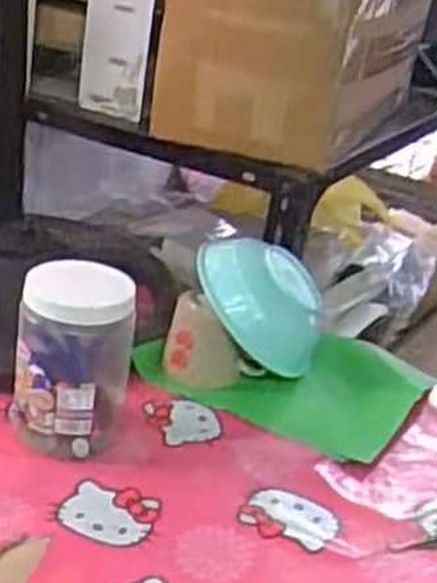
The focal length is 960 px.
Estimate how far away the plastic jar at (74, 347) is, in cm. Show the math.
Edges: (82, 261), (64, 456)
Actual size ≈ 17.8 cm
Size in pixels = √((82 - 64)² + (456 - 261)²) = 196 px
Distance = focal length · actual size / size in pixels = 960 · 17.8 / 196 = 87.2 cm
